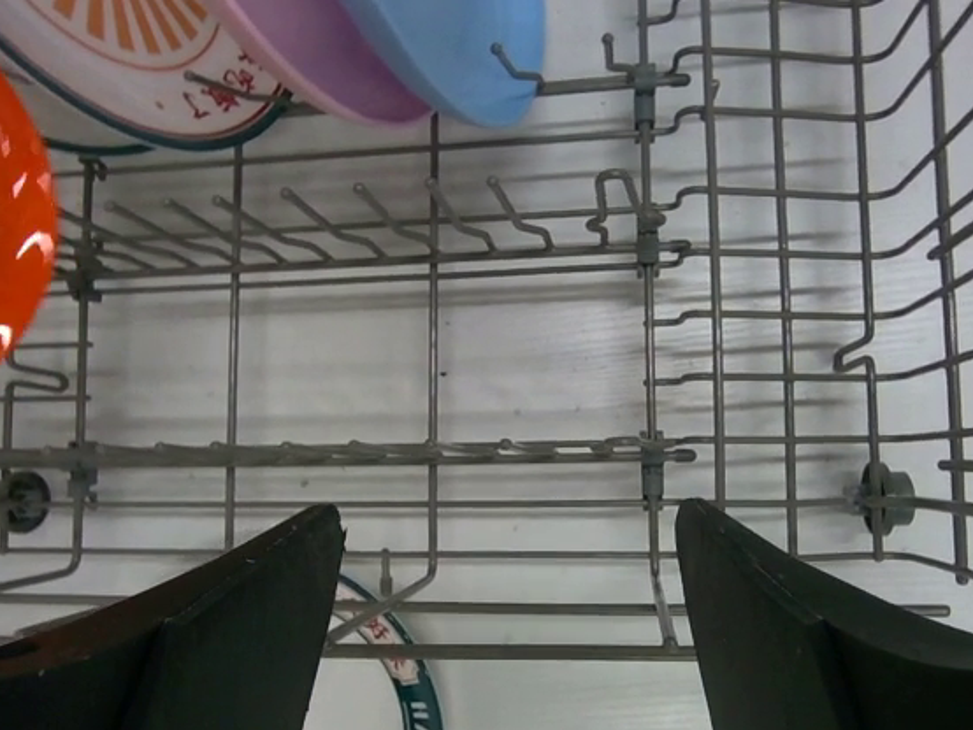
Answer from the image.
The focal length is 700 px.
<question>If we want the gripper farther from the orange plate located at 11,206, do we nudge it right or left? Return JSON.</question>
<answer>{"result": "right"}</answer>
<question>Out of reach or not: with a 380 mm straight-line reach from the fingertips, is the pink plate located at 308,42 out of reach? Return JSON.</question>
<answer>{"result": false}</answer>
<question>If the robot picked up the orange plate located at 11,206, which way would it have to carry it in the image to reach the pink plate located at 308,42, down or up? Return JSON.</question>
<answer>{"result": "up"}</answer>
